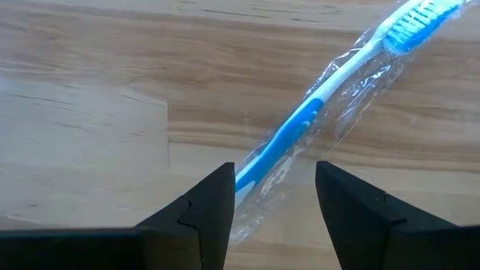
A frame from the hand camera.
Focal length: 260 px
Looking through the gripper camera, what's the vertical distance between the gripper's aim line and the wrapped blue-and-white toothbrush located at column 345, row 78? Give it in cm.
3.6 up
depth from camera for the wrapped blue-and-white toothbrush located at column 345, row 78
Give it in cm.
11.3
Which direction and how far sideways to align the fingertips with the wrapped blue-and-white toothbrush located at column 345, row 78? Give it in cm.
2.9 to the right
